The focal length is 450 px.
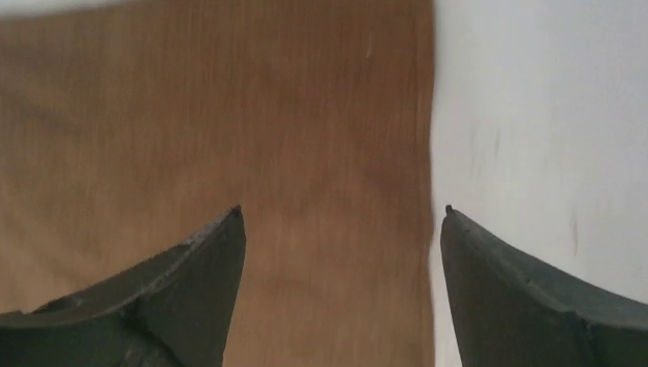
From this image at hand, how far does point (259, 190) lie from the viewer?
0.32m

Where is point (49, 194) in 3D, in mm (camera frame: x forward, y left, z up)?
(390, 234, -9)

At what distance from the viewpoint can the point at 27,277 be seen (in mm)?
437

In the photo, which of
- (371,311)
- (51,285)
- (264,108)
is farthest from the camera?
(51,285)

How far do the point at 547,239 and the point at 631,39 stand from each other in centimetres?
11.9

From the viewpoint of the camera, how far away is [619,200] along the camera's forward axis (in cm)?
24.2

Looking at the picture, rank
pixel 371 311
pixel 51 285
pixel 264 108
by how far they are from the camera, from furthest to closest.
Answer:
pixel 51 285
pixel 371 311
pixel 264 108

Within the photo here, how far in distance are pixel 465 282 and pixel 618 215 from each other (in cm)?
18.1

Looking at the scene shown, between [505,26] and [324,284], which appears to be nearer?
[505,26]

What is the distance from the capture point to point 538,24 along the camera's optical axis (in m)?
0.23

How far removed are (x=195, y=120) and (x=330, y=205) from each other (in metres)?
0.11

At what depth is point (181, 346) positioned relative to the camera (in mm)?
94

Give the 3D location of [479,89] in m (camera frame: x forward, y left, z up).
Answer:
(0.248, -0.089, 0.054)

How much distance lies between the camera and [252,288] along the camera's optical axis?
0.35 metres

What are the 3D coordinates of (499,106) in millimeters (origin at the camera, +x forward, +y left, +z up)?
(248, -100, 44)

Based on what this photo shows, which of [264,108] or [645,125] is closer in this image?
[645,125]

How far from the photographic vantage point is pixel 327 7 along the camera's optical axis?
0.26m

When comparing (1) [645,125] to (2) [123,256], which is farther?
(2) [123,256]

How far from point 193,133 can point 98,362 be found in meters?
0.27

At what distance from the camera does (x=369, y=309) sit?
0.32 metres

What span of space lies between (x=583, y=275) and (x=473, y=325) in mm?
194

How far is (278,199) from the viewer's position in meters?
0.31

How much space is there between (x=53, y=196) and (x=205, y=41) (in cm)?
20.7
